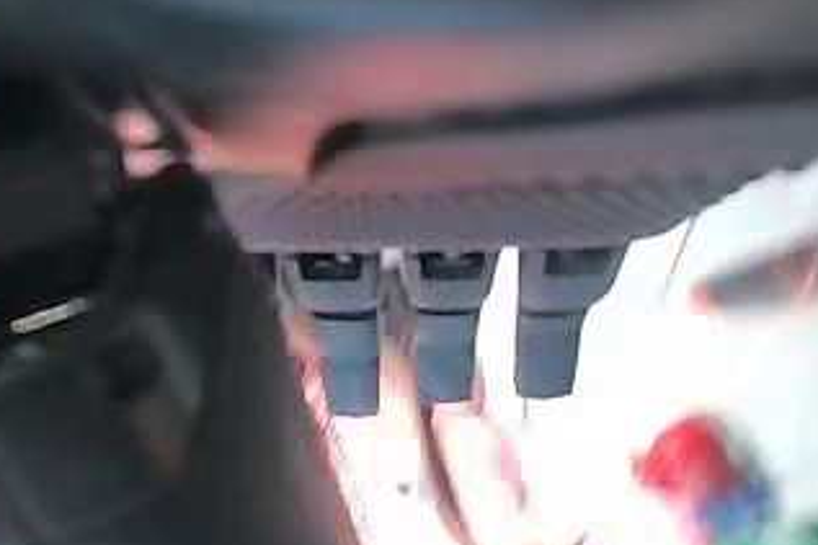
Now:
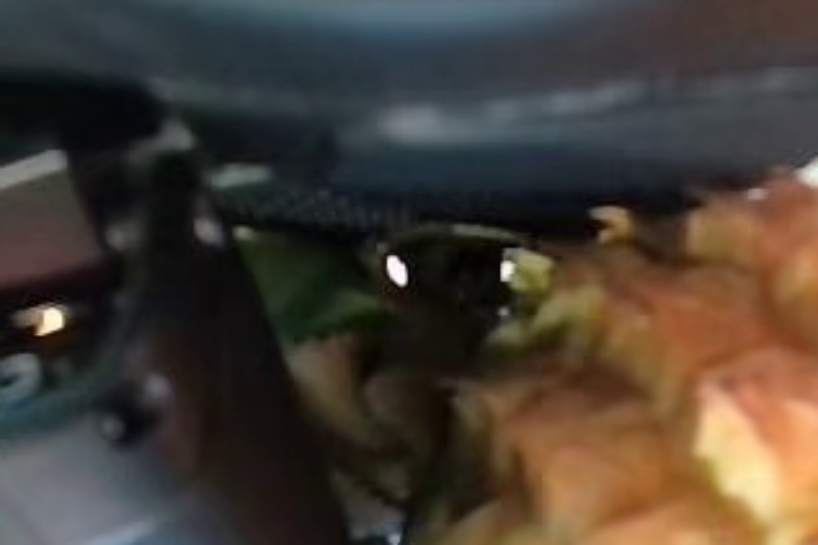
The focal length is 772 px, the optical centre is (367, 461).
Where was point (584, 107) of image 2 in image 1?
moved
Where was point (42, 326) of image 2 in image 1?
moved
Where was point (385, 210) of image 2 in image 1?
moved
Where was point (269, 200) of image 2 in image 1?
moved
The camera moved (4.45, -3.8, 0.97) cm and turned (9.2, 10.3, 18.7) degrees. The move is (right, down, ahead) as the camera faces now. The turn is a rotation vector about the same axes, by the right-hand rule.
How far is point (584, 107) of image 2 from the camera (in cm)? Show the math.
In image 1: it moved, so can't triangulate
Depth by eye ≈ 5.1 cm
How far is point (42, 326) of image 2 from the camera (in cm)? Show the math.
In image 1: it moved, so can't triangulate
Depth by eye ≈ 5.8 cm
